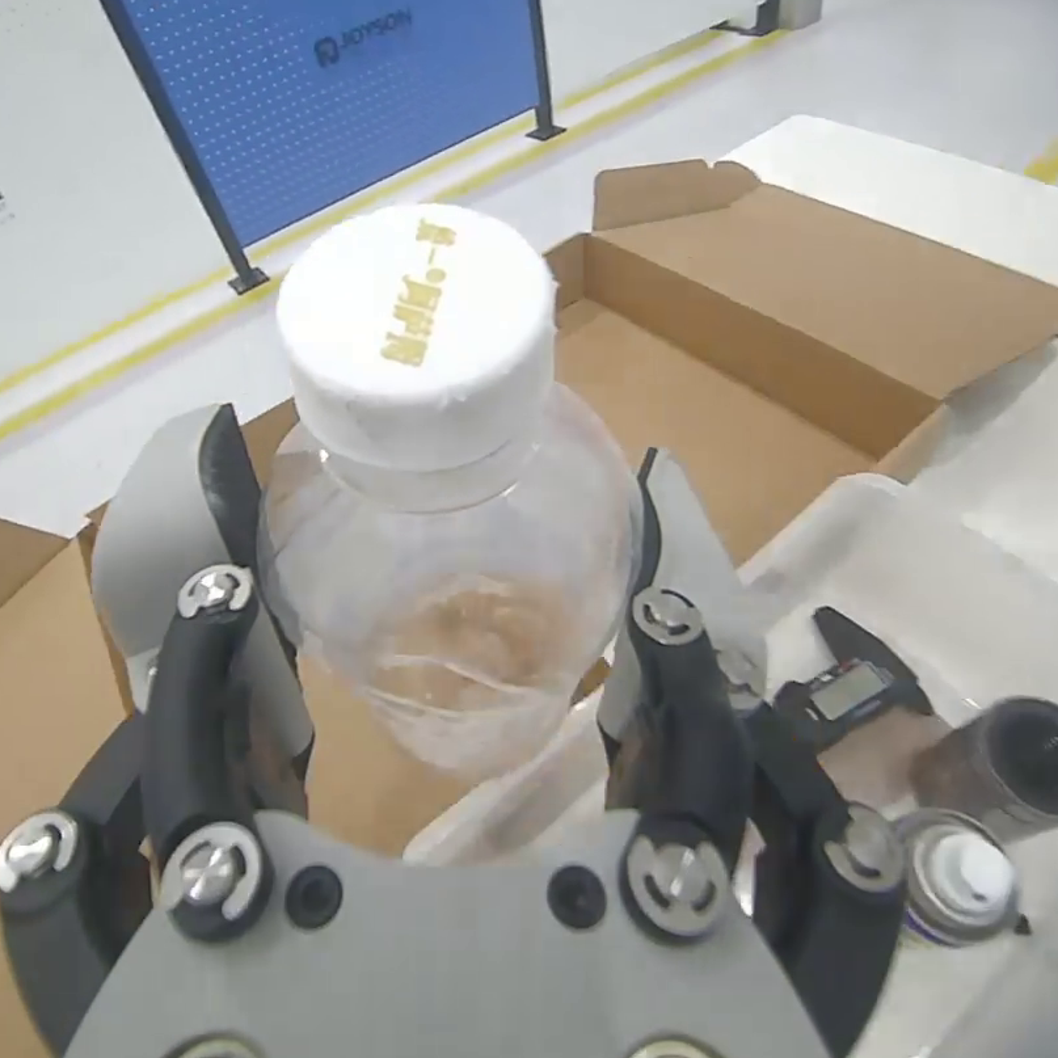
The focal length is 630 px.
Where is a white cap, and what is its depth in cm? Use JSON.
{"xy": [420, 317], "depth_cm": 7.7}
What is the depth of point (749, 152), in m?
0.717
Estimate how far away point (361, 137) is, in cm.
235.8
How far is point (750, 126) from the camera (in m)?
2.270
